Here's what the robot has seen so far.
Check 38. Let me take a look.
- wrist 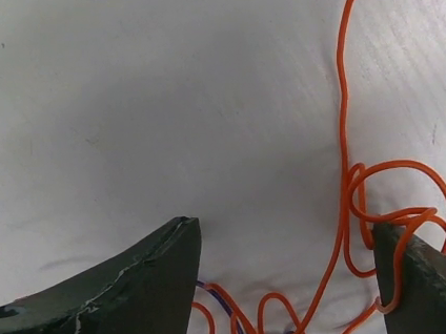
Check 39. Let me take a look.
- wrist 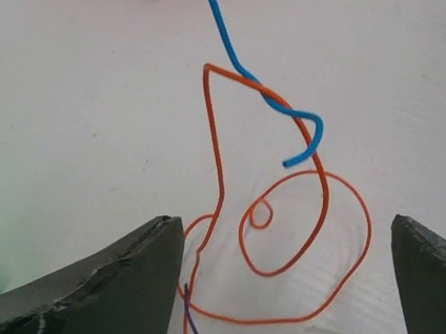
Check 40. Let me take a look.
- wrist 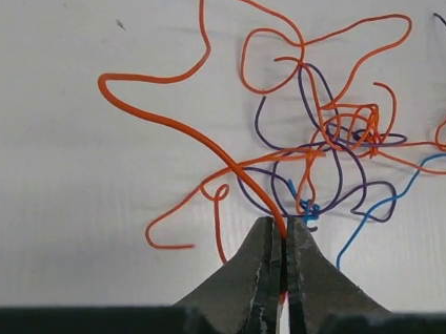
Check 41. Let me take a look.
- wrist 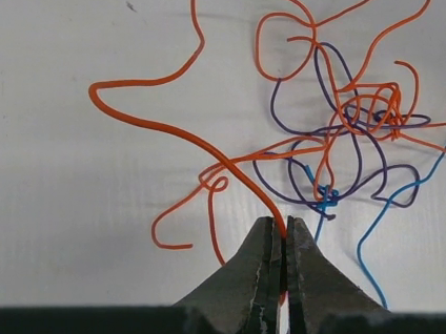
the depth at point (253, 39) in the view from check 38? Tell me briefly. Looks like 13.8 cm.
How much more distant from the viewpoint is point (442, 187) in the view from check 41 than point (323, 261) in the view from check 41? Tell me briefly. Something like 16.7 cm.
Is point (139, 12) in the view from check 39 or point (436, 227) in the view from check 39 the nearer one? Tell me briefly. point (436, 227) in the view from check 39
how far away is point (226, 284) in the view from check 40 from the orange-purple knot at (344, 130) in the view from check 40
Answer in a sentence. My estimate is 21.2 cm.
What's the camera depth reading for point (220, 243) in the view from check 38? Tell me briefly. 15.9 cm.
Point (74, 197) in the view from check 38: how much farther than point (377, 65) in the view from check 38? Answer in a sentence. Point (74, 197) in the view from check 38 sits 3.1 cm further back.
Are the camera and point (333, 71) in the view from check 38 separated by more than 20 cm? No
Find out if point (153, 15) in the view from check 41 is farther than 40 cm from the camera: No
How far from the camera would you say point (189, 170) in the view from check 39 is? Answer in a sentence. The depth is 26.5 cm.
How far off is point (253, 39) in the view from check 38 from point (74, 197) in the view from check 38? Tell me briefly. Straight line: 8.1 cm.
